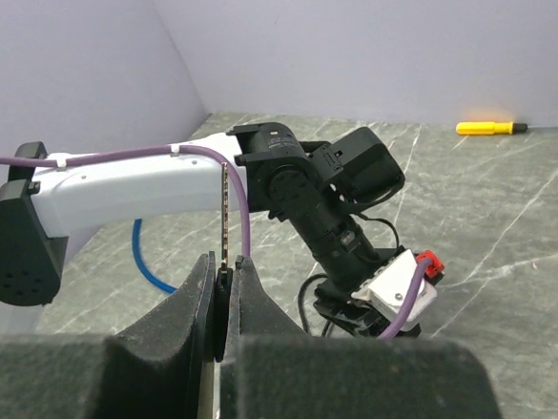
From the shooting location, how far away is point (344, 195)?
1.340 ft

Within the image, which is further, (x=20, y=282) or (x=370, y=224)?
(x=370, y=224)

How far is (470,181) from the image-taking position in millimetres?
646

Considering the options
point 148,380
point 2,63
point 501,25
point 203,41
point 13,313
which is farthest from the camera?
point 203,41

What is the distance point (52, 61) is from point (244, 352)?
0.899 metres

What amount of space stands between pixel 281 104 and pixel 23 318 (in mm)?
703

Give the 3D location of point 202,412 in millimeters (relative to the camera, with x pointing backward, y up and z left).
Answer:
(-71, -35, 13)

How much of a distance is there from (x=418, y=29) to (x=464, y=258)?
1.178 feet

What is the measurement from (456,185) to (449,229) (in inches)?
3.47

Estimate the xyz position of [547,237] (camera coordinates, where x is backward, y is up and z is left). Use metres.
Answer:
(-0.546, -0.035, -0.336)

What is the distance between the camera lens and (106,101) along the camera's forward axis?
2.843 feet

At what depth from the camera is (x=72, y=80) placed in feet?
2.619

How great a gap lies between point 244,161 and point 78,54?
64.4 cm

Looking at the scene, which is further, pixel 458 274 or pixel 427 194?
pixel 427 194

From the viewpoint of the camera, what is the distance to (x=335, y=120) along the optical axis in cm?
87.4

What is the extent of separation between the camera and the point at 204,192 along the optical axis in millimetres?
359

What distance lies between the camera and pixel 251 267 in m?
0.126

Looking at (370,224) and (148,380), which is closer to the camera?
(148,380)

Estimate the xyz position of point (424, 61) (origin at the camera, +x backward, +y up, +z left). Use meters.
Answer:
(-0.694, 0.240, -0.235)

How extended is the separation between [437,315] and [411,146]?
33.1 centimetres

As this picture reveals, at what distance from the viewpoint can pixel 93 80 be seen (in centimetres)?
83.3

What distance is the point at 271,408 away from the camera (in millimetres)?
30

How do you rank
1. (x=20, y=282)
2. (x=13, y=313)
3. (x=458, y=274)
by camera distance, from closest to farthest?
(x=20, y=282), (x=13, y=313), (x=458, y=274)
